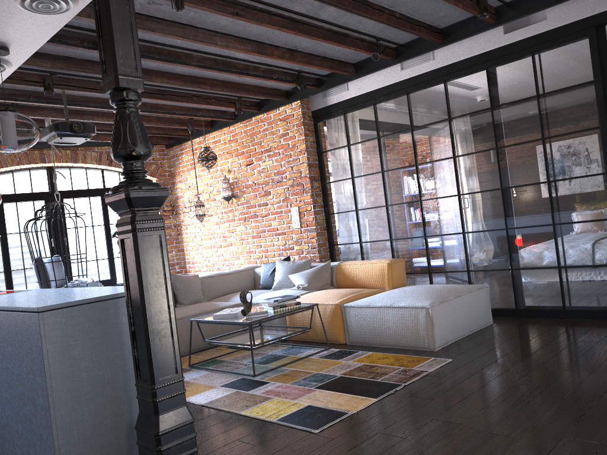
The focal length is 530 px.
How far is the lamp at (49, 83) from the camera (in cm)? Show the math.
Endpoints: (47, 75), (49, 95)
Physical span: about 18.7 cm
Span in the image = sqrt((49 - 47)^2 + (95 - 75)^2) = 20 px
Depth = focal length * physical span / span in the image = 530 * 18.7 / 20 = 495.6 cm
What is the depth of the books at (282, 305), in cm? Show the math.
Endpoints: (264, 307), (300, 304)
Physical span: about 30.1 cm
Span in the image = sqrt((300 - 264)^2 + (307 - 304)^2) = 36 px
Depth = focal length * physical span / span in the image = 530 * 30.1 / 36 = 443.1 cm
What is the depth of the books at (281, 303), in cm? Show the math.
Endpoints: (266, 305), (299, 302)
Physical span: about 27.6 cm
Span in the image = sqrt((299 - 266)^2 + (305 - 302)^2) = 33 px
Depth = focal length * physical span / span in the image = 530 * 27.6 / 33 = 443.3 cm
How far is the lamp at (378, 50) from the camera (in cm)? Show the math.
Endpoints: (378, 40), (372, 60)
Physical span: about 19.2 cm
Span in the image = sqrt((378 - 372)^2 + (60 - 40)^2) = 21 px
Depth = focal length * physical span / span in the image = 530 * 19.2 / 21 = 484.6 cm
